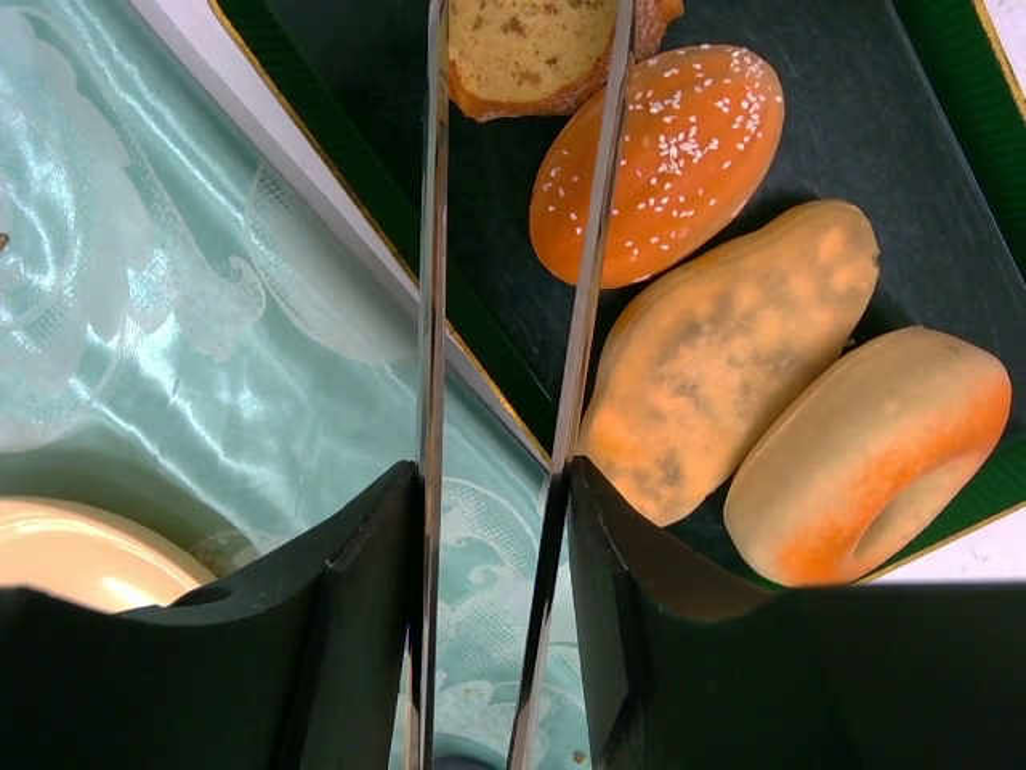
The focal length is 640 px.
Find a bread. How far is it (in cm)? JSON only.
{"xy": [892, 432], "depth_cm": 17.0}
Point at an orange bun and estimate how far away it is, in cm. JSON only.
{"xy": [702, 127], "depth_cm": 16.7}
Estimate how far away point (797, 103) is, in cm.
20.3
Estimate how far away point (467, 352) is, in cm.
21.6
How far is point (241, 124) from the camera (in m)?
0.216
